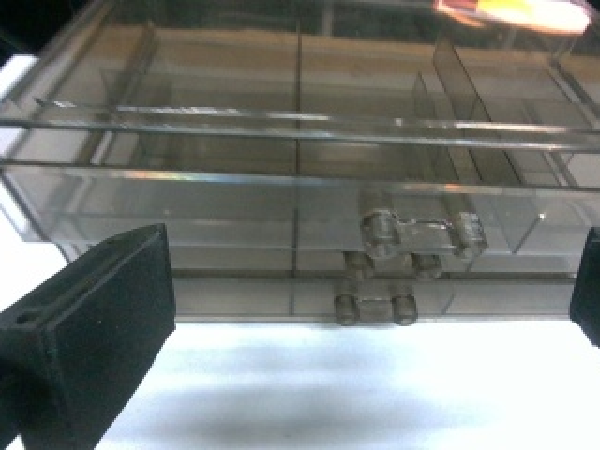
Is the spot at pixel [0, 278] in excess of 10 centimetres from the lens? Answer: yes
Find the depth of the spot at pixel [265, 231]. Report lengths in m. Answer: 0.133
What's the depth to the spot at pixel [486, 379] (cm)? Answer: 17.2
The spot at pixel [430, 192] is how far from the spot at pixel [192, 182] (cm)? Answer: 6.9
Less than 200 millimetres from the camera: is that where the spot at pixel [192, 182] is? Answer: yes
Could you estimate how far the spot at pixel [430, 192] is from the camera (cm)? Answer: 11.8
